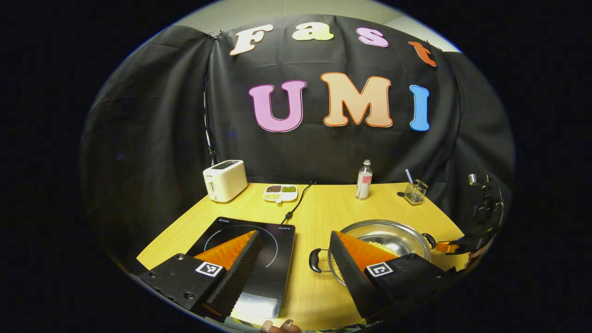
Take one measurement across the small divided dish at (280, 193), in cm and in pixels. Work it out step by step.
Actual size ≈ 15.5 cm
Edge pixels: (263, 193), (298, 193)
Apparent size = 298 − 263 = 35 px
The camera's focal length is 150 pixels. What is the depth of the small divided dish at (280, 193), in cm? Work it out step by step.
Depth = focal length × actual size / apparent size = 150 × 15.5 / 35 = 66.4 cm
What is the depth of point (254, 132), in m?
0.732
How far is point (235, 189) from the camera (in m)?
0.646
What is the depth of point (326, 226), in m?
0.448
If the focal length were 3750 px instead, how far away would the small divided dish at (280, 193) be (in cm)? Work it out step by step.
Depth = focal length × actual size / apparent size = 3750 × 15.5 / 35 = 1660.7 cm
